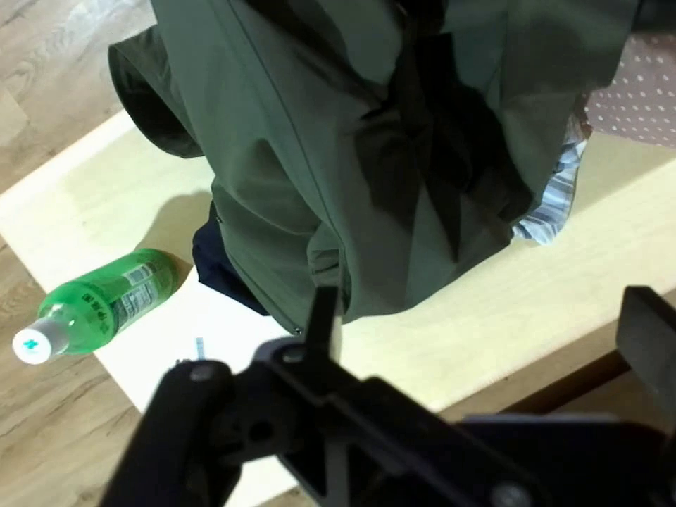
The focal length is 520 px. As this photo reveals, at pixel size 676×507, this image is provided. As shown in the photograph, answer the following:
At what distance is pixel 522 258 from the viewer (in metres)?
0.573

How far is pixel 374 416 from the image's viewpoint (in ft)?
0.287

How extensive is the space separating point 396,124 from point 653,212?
15.32 inches

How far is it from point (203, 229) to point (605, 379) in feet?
2.726

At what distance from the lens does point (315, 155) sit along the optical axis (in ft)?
0.784

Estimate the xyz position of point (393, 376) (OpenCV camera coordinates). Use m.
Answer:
(0.068, 0.150, 0.627)

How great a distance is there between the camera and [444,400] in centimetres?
62.5

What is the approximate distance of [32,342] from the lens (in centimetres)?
43.1

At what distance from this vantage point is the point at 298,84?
0.233 metres

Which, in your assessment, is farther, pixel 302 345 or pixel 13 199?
pixel 13 199

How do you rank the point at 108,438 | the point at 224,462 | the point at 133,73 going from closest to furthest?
the point at 224,462
the point at 133,73
the point at 108,438

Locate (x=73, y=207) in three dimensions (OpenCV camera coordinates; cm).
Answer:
(-30.3, -5.3, 62.8)

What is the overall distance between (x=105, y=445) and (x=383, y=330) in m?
0.947

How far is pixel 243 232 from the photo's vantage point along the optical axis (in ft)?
1.533

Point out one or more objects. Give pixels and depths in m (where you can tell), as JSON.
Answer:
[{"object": "garment", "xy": [369, 175], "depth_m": 0.295}, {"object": "green bottle", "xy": [111, 303], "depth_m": 0.489}, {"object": "striped cloth", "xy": [555, 197]}]

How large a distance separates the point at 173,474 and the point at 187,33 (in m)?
0.226

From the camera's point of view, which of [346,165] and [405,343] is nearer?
[346,165]

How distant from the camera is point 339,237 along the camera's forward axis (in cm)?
27.6
